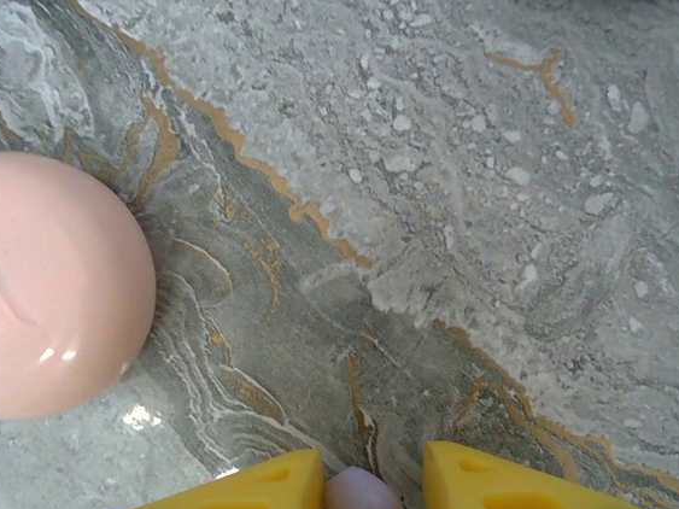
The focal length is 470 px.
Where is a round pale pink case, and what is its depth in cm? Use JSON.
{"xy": [48, 284], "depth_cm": 7.9}
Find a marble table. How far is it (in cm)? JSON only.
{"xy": [525, 217], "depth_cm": 9.0}
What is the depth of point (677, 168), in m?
0.09
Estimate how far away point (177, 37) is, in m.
0.10
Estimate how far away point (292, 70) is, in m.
0.09
